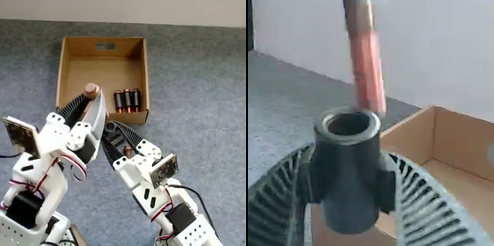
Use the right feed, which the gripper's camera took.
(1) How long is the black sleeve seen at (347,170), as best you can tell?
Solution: 3.9 cm
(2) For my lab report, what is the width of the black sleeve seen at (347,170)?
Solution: 2.2 cm
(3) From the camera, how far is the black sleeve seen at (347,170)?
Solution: 10.6 cm
